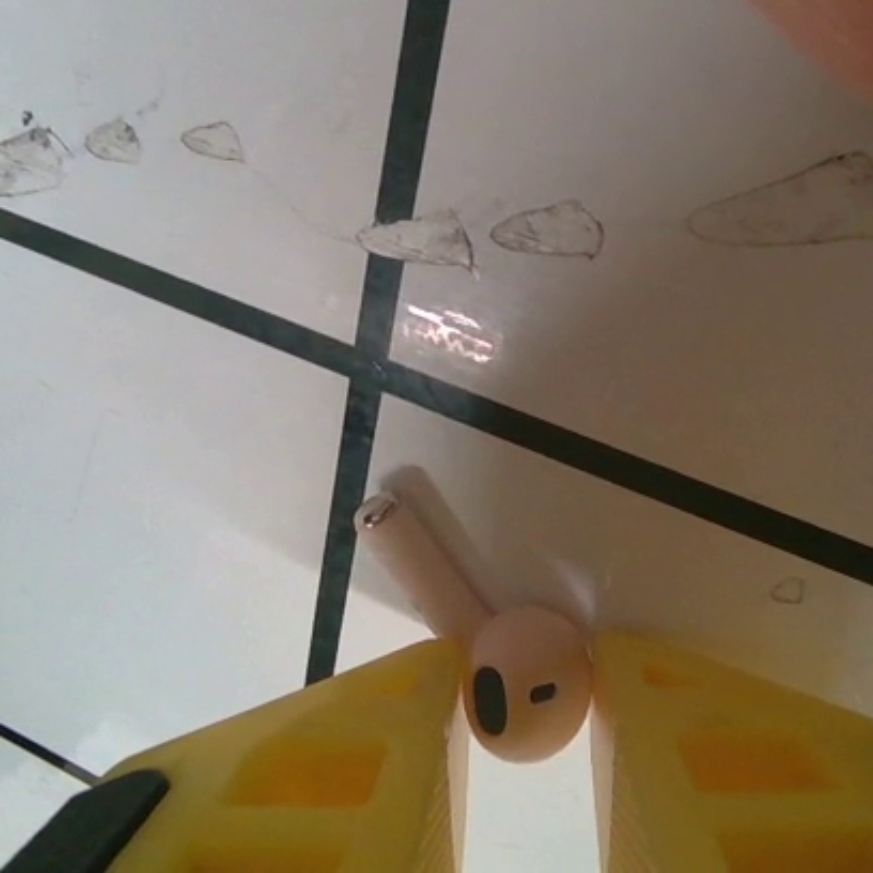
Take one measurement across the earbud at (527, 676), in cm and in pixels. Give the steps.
Physical size ≈ 1.7 cm
Opposite edges: (527, 606), (527, 762)
Size in pixels = 762 − 606 = 156 px
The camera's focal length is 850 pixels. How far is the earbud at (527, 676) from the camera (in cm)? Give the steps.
Depth = focal length × physical size / size in pixels = 850 × 1.7 / 156 = 9.3 cm
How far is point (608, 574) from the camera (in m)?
0.090
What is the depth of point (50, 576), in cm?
12.6
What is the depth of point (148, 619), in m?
0.122
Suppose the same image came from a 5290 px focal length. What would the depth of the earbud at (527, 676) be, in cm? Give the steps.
Depth = focal length × physical size / size in pixels = 5290 × 1.7 / 156 = 57.6 cm
